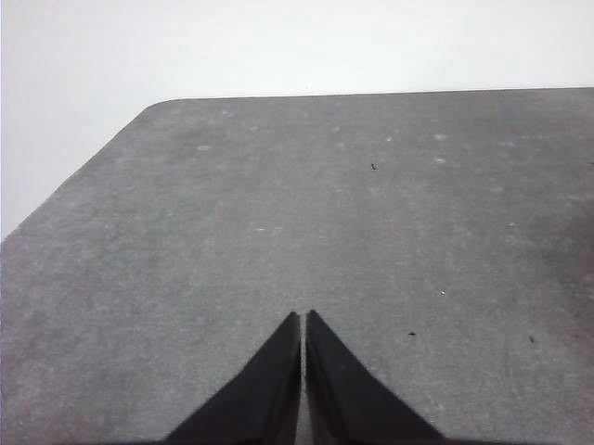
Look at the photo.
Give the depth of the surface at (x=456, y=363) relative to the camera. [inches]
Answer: 9.7 in.
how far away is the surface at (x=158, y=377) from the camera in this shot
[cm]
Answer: 24.8 cm.
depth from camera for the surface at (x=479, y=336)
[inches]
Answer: 10.4 in.
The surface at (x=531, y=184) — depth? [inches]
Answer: 16.6 in.
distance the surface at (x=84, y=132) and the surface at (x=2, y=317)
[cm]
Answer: 52.2 cm.
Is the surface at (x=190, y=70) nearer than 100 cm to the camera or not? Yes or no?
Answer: Yes.
